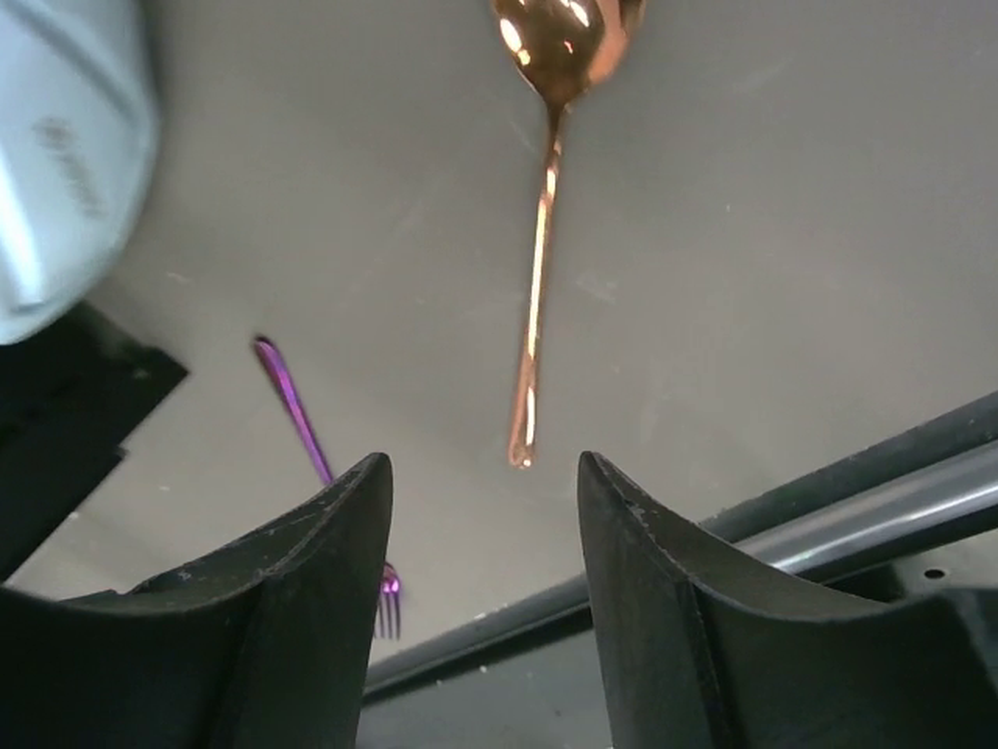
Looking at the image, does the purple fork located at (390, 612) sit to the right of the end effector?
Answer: No
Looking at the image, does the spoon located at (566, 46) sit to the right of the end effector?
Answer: Yes
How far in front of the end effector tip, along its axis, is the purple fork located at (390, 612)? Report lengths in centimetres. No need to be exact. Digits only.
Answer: 6
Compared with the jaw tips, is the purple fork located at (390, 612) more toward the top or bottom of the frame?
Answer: Bottom
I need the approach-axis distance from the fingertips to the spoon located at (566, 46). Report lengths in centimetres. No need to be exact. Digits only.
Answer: 9
